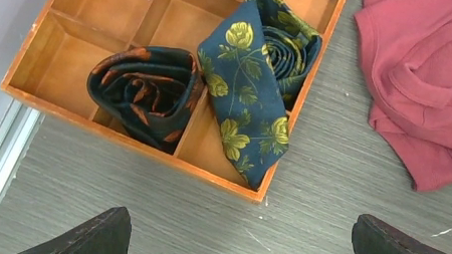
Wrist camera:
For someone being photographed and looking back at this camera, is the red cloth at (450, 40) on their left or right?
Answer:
Left
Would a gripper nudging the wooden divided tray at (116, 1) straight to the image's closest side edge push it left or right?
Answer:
Left
